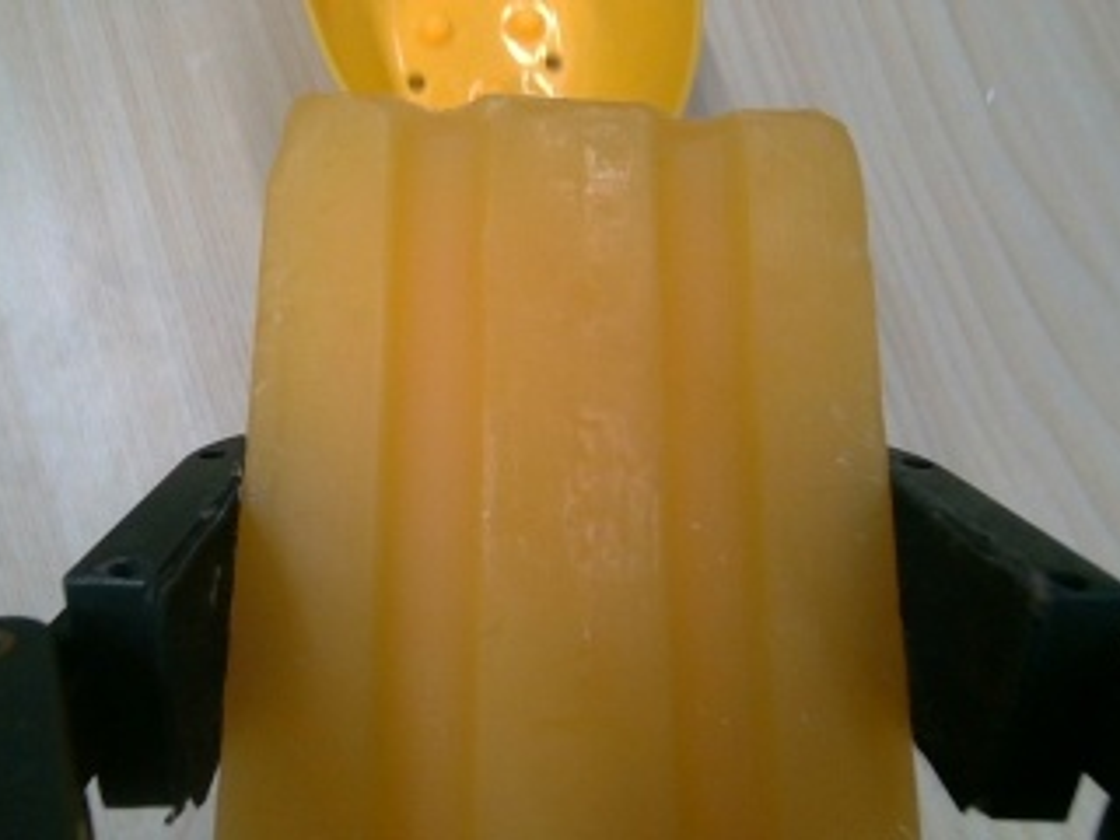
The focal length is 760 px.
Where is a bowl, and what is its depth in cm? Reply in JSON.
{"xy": [505, 43], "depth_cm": 19.1}
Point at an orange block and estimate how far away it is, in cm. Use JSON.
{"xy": [558, 474], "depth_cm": 7.7}
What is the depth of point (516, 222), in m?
0.082
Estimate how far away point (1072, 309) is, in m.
0.202
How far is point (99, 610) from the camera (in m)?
0.063
